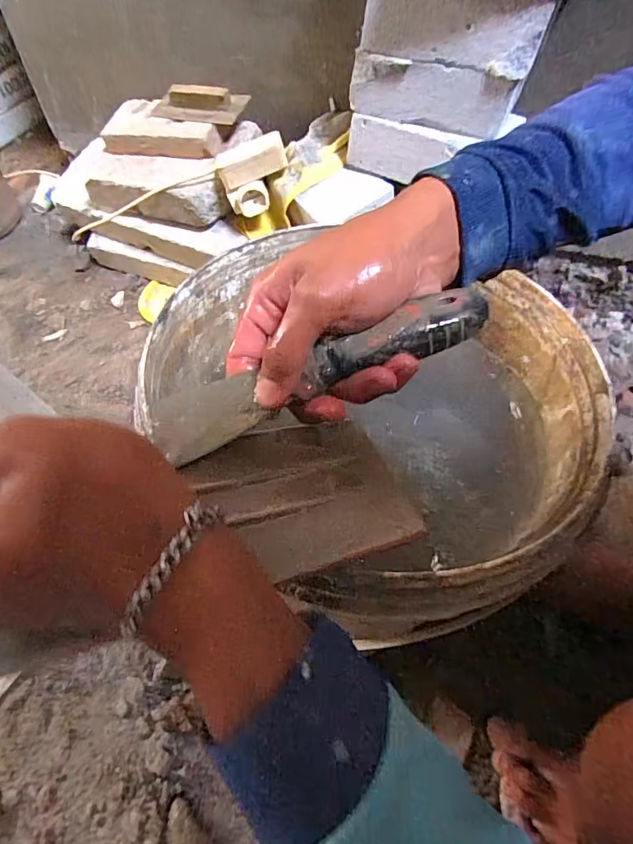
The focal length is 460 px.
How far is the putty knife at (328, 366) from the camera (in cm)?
25.4
